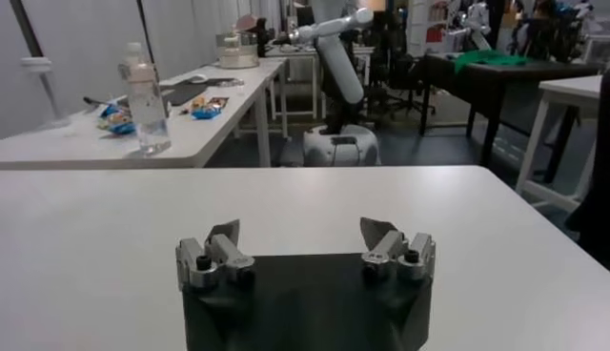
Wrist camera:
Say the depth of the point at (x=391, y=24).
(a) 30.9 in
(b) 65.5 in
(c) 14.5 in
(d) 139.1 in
(d) 139.1 in
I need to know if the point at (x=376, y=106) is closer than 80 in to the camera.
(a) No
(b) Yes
(a) No
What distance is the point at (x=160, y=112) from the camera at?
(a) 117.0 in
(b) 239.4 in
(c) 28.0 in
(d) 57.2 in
(c) 28.0 in
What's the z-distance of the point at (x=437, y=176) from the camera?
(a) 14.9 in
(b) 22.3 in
(b) 22.3 in
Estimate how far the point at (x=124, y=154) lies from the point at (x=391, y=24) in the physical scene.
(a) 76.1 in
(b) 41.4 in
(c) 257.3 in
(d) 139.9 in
(d) 139.9 in
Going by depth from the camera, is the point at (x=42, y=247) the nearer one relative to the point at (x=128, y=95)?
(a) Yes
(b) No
(a) Yes
